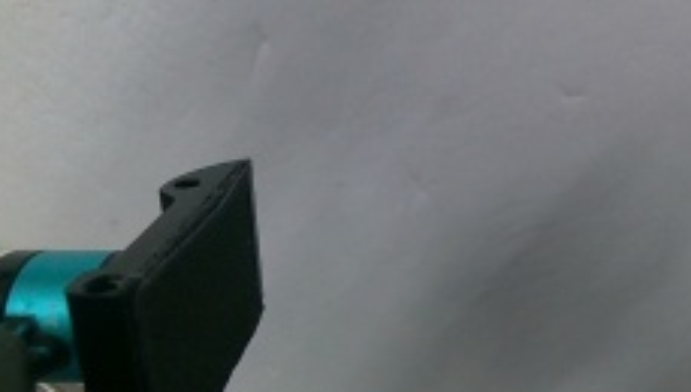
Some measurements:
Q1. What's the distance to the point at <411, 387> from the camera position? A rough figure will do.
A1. 161 mm

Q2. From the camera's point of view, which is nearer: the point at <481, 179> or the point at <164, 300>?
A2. the point at <164, 300>

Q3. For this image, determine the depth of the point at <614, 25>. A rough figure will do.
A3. 123 mm

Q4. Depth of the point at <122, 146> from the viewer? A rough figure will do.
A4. 158 mm

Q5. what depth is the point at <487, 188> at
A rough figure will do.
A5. 140 mm

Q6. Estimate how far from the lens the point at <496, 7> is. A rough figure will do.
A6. 128 mm

